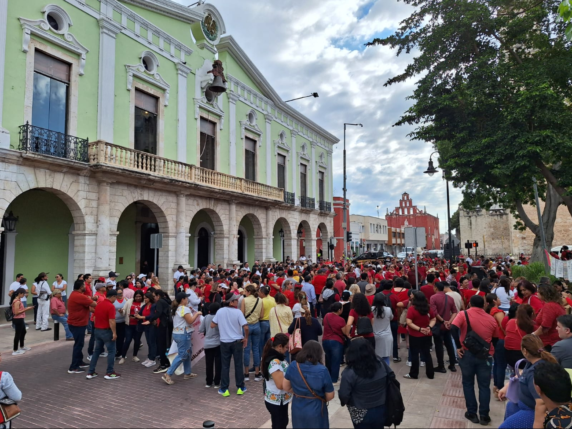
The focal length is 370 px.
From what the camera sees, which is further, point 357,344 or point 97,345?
point 97,345

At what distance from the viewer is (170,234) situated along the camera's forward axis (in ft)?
55.6

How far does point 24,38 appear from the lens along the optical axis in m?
12.1

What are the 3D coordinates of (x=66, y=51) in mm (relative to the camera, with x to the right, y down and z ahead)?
(-8053, -5993, 13500)

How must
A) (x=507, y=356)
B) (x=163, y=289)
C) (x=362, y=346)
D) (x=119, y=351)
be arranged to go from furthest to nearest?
(x=163, y=289), (x=119, y=351), (x=507, y=356), (x=362, y=346)

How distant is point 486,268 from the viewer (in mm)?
16359

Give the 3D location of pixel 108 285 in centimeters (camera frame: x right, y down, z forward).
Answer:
(-472, 189, 977)

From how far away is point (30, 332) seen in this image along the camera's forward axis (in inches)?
430

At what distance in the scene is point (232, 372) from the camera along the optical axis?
7.50 m

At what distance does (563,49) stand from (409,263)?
10.2 meters

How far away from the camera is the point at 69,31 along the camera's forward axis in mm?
13602

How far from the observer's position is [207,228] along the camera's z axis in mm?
21656

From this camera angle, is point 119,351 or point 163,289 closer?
point 119,351

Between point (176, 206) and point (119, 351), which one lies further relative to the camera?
point (176, 206)

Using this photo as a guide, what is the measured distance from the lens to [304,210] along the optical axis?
28812 millimetres

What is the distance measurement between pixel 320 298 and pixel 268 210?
13.8 meters

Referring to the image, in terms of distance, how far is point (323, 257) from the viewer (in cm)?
3391

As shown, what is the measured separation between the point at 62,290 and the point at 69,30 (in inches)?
375

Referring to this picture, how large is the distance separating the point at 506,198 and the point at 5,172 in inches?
971

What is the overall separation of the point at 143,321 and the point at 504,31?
16198 mm

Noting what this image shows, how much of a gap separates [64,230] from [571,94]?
20.7 meters

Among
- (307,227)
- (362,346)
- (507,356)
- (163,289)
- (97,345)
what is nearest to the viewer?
(362,346)

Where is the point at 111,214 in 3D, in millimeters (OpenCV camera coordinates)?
(-6796, 0, 14359)
